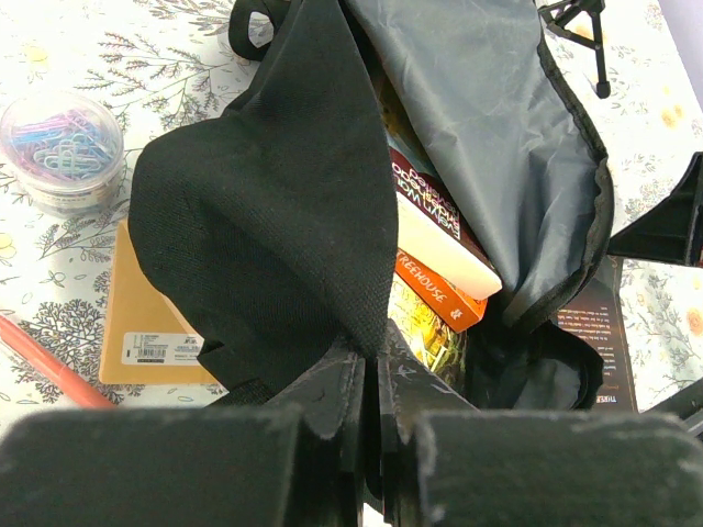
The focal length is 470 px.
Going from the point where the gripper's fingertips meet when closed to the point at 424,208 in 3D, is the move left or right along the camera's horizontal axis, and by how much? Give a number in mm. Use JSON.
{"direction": "right", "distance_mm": 38}

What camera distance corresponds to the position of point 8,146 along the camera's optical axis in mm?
265

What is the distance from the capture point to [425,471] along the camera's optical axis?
32 mm

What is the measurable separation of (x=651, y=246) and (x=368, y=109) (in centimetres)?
38.3

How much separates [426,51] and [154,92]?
20.2cm

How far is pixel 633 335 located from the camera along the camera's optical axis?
507 millimetres

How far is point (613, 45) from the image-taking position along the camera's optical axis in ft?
2.135

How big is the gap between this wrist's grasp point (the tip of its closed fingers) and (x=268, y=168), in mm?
68

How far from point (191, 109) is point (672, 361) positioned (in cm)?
57.0

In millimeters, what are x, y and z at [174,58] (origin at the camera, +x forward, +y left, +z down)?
(365, 133, -155)

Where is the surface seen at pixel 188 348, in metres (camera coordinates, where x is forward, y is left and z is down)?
(0.300, 0.101, 0.053)

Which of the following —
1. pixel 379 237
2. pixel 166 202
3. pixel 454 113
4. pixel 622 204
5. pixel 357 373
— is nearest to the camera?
pixel 357 373

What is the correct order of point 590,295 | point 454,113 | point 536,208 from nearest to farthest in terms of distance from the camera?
1. point 454,113
2. point 536,208
3. point 590,295

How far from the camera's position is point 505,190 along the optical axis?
1.058 ft

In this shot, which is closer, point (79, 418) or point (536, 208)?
point (79, 418)

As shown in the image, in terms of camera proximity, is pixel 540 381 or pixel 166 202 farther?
pixel 540 381

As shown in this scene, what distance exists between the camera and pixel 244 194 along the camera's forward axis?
0.146 m

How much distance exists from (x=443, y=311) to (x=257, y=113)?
0.179m

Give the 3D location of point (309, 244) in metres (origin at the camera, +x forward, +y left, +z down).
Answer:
(0.130, 0.011, -0.005)

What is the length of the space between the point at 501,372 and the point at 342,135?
0.747 ft

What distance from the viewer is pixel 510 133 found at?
1.123ft

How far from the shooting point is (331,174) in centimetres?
15.8

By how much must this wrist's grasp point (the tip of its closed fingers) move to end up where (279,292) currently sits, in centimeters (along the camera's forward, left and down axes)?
(0.2, 3.0, -1.1)

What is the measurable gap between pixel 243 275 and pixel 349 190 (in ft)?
0.148

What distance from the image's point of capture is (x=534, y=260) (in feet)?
1.017

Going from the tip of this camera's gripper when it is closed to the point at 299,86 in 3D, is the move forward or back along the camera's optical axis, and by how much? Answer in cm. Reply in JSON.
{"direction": "forward", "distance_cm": 5.0}

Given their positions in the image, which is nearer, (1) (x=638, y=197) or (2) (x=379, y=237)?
(2) (x=379, y=237)
